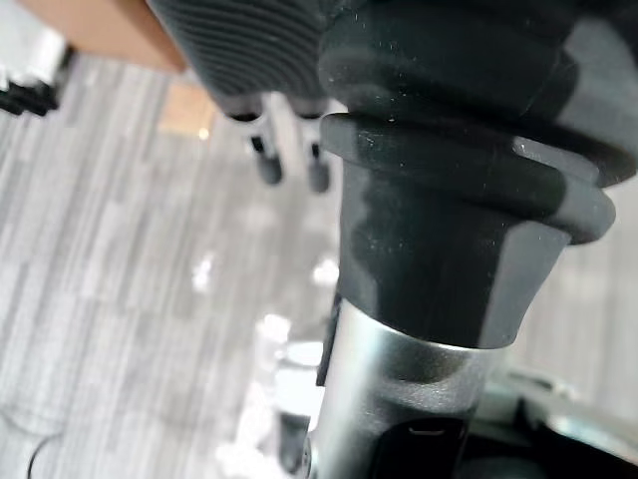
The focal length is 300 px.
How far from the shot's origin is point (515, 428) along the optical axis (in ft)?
0.428

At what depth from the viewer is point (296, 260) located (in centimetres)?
59.6

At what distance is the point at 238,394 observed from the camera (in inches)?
22.35

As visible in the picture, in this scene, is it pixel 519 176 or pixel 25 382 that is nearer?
pixel 519 176

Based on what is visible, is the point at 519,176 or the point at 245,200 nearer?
the point at 519,176

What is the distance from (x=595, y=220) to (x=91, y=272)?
0.793m

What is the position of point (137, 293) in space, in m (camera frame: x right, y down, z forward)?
(-0.388, 0.090, 0.615)

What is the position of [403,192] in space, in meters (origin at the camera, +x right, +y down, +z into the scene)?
(0.017, -0.013, 0.069)

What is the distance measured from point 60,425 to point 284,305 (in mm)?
500

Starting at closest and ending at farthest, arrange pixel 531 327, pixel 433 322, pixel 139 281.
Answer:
pixel 433 322
pixel 531 327
pixel 139 281

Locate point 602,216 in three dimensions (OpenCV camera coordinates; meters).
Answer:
(0.065, -0.008, 0.071)

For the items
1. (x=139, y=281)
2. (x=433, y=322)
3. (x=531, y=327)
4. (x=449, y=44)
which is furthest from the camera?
(x=139, y=281)

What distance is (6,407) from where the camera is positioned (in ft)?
1.974

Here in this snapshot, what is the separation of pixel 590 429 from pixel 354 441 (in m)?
0.101

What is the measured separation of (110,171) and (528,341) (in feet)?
2.984

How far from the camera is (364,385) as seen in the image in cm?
8.5

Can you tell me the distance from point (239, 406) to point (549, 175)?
626 millimetres

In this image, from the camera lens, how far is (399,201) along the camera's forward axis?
0.071 meters

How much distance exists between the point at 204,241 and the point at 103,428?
0.404 m

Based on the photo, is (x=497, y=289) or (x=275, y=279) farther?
(x=275, y=279)

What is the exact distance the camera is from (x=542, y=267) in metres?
0.072

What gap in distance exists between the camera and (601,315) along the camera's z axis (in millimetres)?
530

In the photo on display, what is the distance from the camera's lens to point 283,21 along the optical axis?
7.5cm
